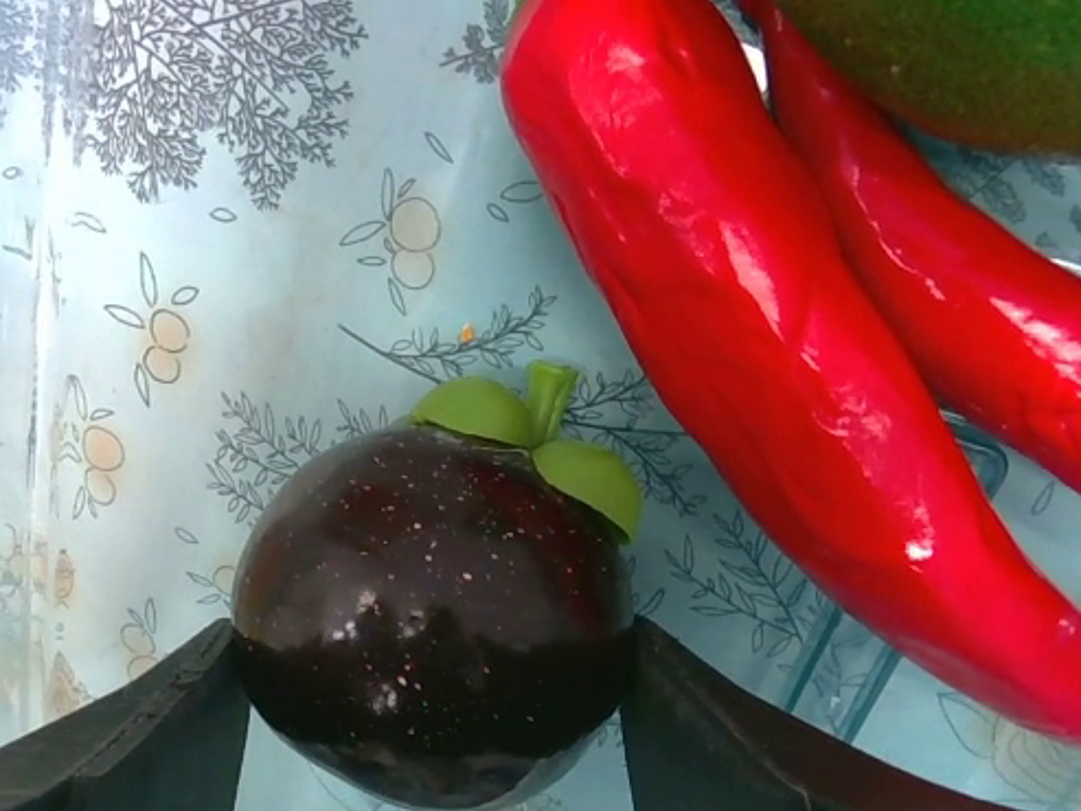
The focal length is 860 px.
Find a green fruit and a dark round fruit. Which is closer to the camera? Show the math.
Green fruit: at (1011, 73), depth ~ 8.6 cm
Dark round fruit: at (433, 614), depth ~ 11.6 cm
Compare the depths: 8.6 < 11.6
Closer: green fruit
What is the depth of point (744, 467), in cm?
12.0
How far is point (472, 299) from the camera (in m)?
0.159
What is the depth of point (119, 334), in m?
0.188
